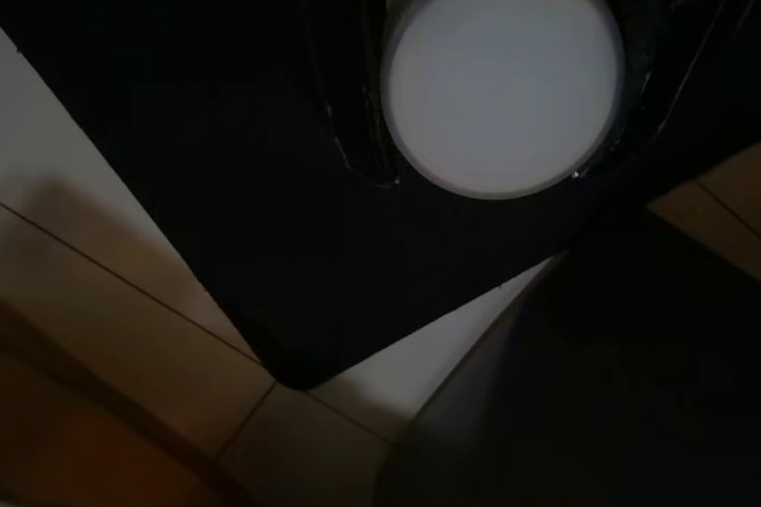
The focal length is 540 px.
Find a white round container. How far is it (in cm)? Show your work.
Position in the image: (502, 78)
Endpoints: (382, 53), (623, 53)
Size in the image = 623 - 382 = 241 px
Real size ≈ 3.6 cm
Depth = focal length × real size / size in the image = 540 × 3.6 / 241 = 8.1 cm
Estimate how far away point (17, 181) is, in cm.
68.3
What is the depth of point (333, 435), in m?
0.834
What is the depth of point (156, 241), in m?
0.719
